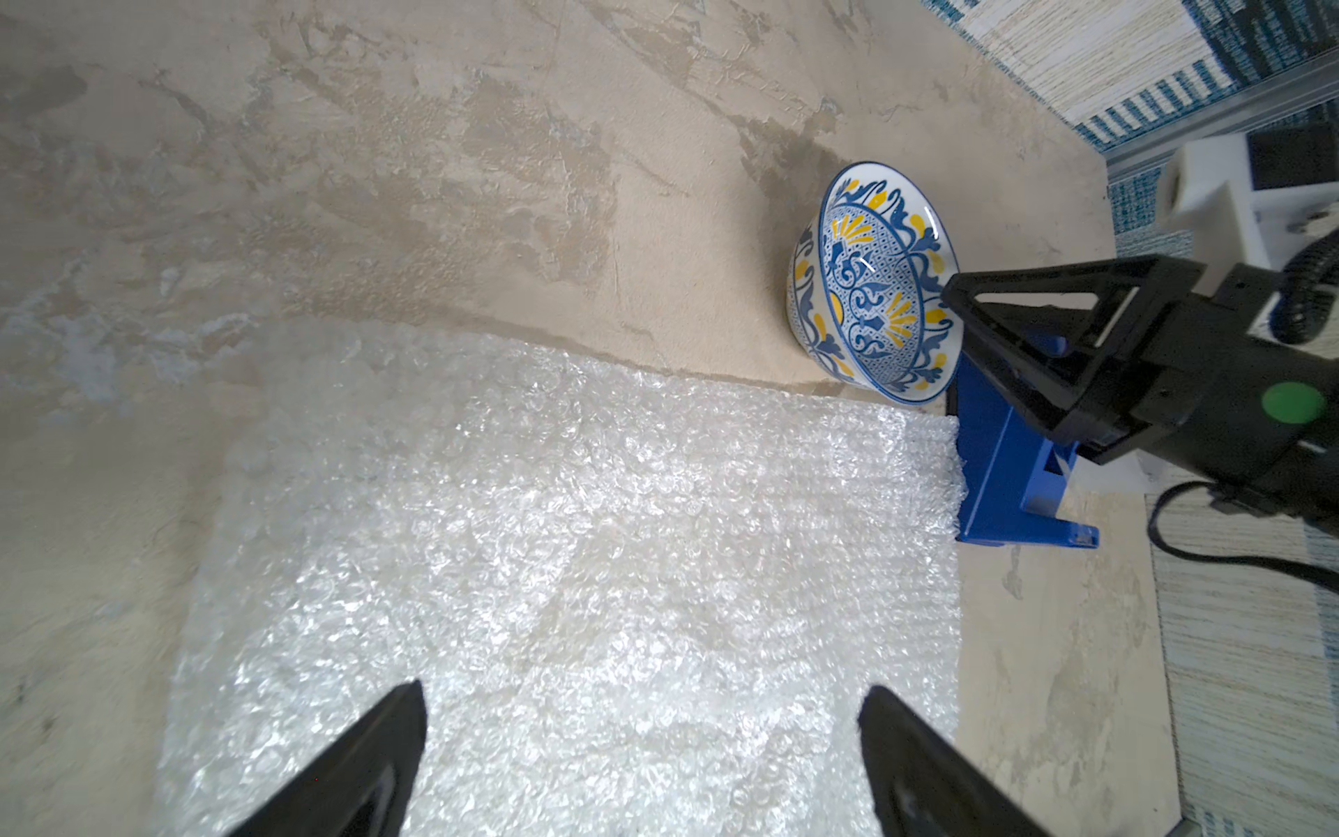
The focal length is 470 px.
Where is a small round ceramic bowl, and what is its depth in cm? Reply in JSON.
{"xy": [872, 266], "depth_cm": 28.3}
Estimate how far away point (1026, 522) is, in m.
0.30
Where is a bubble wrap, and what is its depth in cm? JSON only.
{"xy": [648, 565], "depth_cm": 21.0}
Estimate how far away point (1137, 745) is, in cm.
44.9
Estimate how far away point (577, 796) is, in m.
0.19
